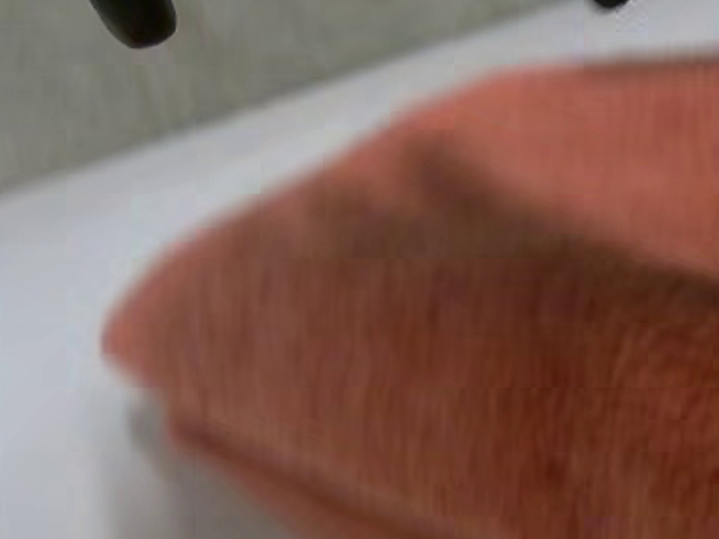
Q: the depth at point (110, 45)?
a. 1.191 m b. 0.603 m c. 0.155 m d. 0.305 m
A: b
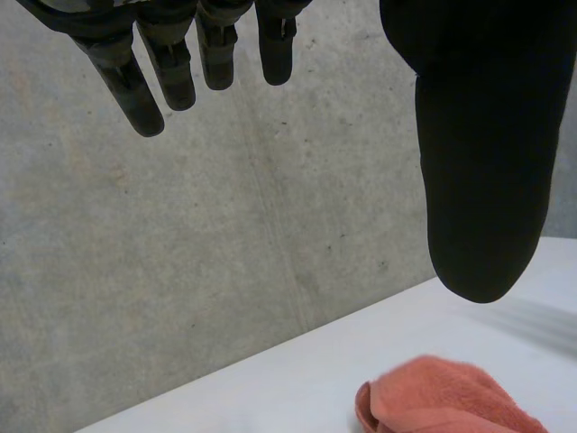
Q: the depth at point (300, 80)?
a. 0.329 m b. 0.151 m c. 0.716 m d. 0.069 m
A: c
